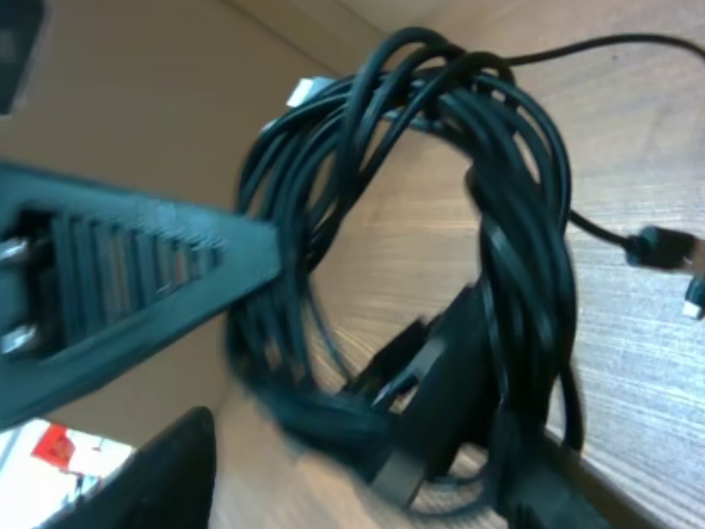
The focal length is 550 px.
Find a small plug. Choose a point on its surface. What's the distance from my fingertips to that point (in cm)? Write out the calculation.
Where the fingertips would meet: at (359, 434), depth ≈ 9.5 cm
Small plug: at (700, 290), depth ≈ 28.5 cm
Ahead = object depth - fingertip depth = 28.5 - 9.5 = 19.0 cm
Right of the fingertips ≈ 17.7 cm
Down from the fingertips ≈ -0.5 cm
Straight-line distance = √(ahead² + right² + down²) = √(19.0² + 17.7² + (-0.5)²) = 26.0 cm
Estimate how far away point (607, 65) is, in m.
0.437
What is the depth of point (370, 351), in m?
0.553
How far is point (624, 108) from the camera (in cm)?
39.9
